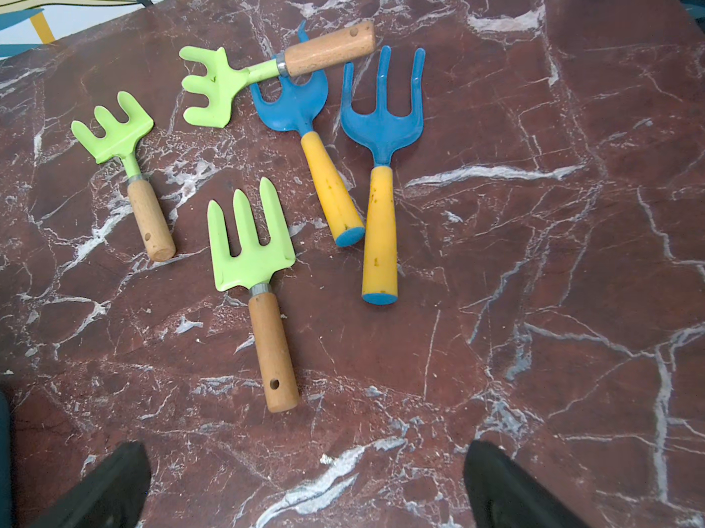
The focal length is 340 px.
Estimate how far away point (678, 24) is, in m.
0.28
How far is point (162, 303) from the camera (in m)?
0.30
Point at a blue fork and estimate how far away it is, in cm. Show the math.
Position in the image: (383, 132)
Edges: (378, 304), (383, 47)
Size in the image = sqrt((383 - 378)^2 + (304 - 47)^2) = 257 px
Physical size ≈ 21.5 cm
Distance = focal length * physical size / size in the image = 340 * 21.5 / 257 = 28.4 cm
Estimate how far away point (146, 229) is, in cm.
29.6
